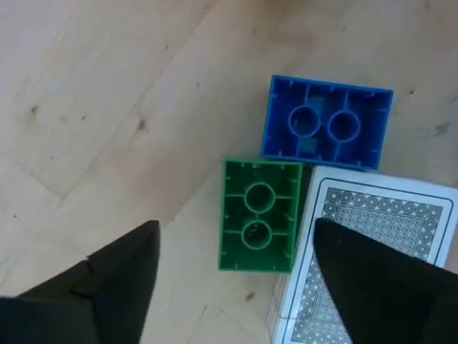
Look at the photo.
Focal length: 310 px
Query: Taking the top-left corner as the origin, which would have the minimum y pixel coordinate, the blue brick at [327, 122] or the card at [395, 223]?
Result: the blue brick
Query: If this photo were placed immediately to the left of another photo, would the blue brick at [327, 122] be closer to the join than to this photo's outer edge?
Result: yes
